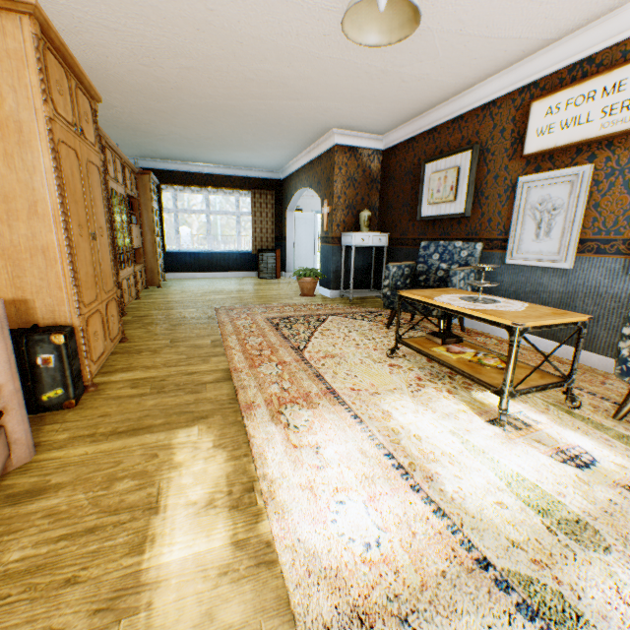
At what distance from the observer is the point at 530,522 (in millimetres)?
1381

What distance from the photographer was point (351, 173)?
630 cm

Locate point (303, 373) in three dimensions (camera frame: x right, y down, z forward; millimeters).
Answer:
(-102, 529, 2848)

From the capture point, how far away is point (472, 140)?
434 centimetres

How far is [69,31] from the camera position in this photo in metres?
3.18

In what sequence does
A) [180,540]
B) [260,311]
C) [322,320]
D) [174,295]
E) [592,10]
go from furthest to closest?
[174,295]
[260,311]
[322,320]
[592,10]
[180,540]

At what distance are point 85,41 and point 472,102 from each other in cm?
466

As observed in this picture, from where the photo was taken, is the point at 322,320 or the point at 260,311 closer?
the point at 322,320

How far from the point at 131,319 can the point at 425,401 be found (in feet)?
14.1

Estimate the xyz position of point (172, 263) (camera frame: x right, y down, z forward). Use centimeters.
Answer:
(-417, -152, 924)

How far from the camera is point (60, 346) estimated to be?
6.98ft

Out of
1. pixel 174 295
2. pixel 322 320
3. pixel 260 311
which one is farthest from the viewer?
pixel 174 295

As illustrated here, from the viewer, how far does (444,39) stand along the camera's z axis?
10.5ft

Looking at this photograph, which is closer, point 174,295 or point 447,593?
point 447,593

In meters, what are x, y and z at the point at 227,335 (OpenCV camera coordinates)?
(-1.09, 0.25, 3.94)

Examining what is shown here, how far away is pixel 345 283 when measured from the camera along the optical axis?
6.80 metres

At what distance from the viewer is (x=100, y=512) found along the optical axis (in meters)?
1.42

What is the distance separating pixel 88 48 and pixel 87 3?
0.85 metres

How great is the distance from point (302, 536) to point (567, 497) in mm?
1273

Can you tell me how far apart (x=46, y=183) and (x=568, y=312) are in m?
3.72

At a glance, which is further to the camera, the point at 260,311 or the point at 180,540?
the point at 260,311

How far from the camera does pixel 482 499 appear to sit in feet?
4.85

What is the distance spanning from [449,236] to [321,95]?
2.78 m
